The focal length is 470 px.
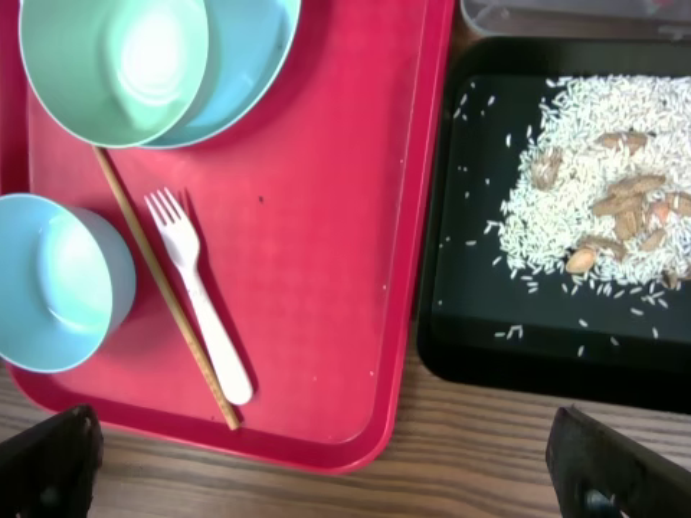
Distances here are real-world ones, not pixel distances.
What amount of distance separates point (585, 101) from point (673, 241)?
0.094 meters

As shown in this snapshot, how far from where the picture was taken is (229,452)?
328 millimetres

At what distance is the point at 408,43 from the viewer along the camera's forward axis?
0.277 m

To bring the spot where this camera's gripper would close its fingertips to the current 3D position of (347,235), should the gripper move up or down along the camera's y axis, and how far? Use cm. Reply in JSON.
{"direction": "up", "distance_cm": 5.0}

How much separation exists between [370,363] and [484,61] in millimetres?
196

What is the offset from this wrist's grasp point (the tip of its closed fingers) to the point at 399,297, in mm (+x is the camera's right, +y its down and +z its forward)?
(38, -11, 198)

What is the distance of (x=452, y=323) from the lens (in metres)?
0.302

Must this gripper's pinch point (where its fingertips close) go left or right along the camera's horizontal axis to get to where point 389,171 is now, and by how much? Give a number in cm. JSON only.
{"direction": "right", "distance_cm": 3.2}

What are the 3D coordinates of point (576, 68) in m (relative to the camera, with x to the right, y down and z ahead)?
(0.125, -0.104, 0.258)

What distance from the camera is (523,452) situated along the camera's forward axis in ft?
1.024

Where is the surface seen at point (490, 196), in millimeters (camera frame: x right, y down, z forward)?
(86, -38, 284)

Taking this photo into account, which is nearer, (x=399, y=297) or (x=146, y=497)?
(x=399, y=297)

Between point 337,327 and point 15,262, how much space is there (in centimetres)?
23.7

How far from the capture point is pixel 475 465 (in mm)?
319

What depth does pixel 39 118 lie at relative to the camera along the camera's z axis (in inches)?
12.62

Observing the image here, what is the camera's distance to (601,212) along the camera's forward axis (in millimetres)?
273

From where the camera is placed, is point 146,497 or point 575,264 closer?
point 575,264

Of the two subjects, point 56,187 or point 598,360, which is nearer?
point 598,360

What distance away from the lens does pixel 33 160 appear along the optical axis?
12.86 inches

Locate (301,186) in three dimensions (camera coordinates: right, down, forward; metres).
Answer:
(-0.029, -0.047, 0.301)

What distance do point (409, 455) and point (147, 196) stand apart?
255 mm

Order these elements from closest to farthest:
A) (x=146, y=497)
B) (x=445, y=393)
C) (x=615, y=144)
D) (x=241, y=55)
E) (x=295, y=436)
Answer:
(x=615, y=144)
(x=241, y=55)
(x=445, y=393)
(x=295, y=436)
(x=146, y=497)

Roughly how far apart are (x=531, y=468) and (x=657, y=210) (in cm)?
17.9

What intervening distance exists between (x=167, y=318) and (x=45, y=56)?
18.4 centimetres

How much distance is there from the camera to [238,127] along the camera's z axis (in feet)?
0.985

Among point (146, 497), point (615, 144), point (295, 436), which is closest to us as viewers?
point (615, 144)

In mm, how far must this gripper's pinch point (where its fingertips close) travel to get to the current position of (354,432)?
247
